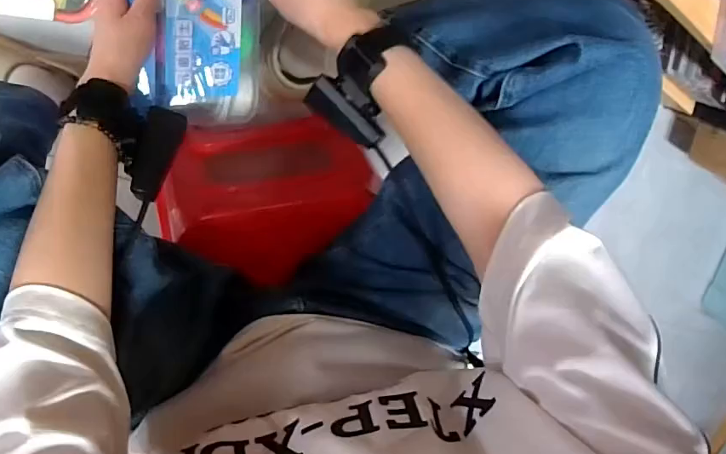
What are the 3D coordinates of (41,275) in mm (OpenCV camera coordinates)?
(-186, 34, 267)

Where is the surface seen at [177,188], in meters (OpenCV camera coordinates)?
(-0.209, -0.042, 0.563)

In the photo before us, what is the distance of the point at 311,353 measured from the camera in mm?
376

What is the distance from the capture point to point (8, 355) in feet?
0.750

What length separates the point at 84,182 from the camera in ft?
0.991

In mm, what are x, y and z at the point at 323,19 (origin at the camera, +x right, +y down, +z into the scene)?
(-24, -158, 383)

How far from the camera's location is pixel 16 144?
1.064ft

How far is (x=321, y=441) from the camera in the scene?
284mm

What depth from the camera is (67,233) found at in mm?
283

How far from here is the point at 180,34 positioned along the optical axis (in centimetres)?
40.0

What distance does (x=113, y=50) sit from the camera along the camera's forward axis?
0.343 metres

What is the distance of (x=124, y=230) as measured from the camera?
0.365 meters
